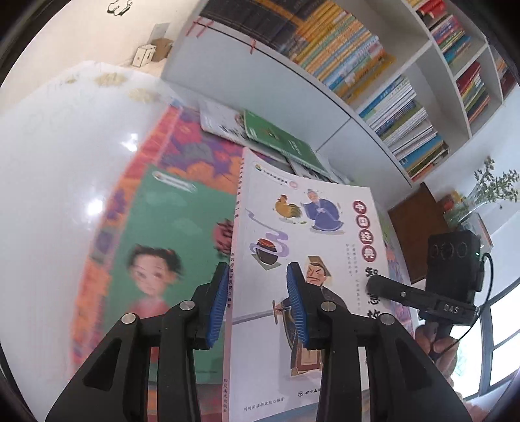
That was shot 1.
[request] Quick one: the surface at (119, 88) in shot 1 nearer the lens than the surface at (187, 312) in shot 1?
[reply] nope
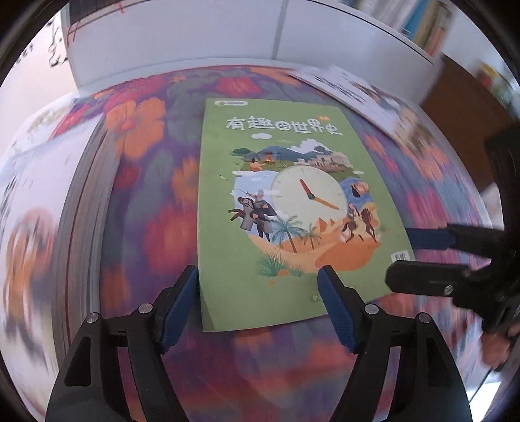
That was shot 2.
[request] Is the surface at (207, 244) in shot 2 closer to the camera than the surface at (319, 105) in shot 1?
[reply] yep
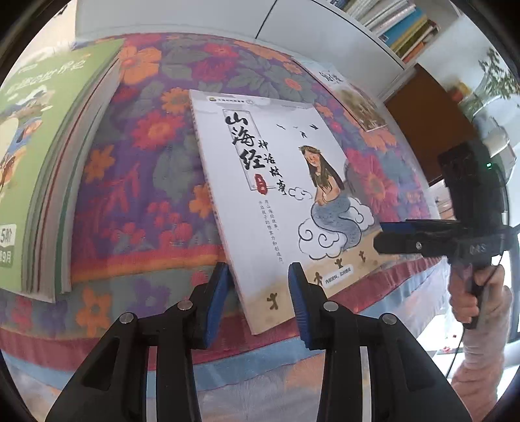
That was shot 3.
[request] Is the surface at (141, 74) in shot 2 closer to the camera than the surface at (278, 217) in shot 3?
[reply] nope
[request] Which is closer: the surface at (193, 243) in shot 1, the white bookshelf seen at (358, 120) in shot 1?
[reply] the surface at (193, 243) in shot 1
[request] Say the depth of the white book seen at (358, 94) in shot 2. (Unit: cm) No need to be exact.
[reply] 26 centimetres
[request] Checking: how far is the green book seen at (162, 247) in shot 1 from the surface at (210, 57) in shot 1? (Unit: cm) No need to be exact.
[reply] 43 centimetres
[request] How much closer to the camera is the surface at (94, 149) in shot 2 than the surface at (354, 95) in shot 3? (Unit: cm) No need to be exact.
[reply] 26 centimetres
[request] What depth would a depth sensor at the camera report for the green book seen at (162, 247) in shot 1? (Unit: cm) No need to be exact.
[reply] 18 centimetres
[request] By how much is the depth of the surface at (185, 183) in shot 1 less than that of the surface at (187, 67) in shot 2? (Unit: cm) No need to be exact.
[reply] 4 centimetres
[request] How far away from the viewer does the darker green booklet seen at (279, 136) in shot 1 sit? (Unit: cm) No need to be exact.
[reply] 47 centimetres
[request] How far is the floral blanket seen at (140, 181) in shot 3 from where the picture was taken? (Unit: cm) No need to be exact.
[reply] 12 centimetres
